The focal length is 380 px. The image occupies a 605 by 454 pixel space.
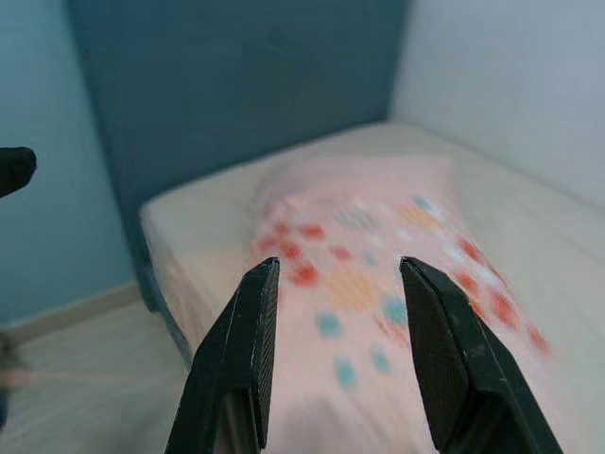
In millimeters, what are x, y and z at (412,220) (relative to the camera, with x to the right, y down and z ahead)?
(150, -1, 525)

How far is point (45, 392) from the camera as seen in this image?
914 mm

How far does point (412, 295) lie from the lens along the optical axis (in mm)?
104

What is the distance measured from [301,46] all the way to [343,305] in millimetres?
744

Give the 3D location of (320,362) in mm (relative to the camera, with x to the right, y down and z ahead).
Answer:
(17, 133, 360)

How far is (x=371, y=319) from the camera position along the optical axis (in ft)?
1.26

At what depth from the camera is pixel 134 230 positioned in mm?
950

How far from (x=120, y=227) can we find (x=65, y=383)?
0.40 metres

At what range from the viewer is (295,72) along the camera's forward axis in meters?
0.96

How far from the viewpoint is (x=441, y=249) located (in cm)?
48.7

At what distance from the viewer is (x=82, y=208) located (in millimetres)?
934

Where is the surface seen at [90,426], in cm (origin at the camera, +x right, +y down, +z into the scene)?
(-48.4, 46.3, 86.2)

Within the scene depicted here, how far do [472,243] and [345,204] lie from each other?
0.603 feet

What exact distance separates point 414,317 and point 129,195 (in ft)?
2.97

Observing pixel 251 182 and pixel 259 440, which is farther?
pixel 251 182

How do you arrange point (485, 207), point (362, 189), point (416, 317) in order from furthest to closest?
point (485, 207) > point (362, 189) > point (416, 317)

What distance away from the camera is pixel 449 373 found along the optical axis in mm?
76

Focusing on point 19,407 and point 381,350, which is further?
point 19,407

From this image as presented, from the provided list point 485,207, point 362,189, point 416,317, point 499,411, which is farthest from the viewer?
point 485,207

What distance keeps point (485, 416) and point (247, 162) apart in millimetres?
986

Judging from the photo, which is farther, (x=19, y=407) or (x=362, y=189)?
(x=19, y=407)

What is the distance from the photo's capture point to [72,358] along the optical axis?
0.98m

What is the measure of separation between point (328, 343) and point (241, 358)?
0.32m
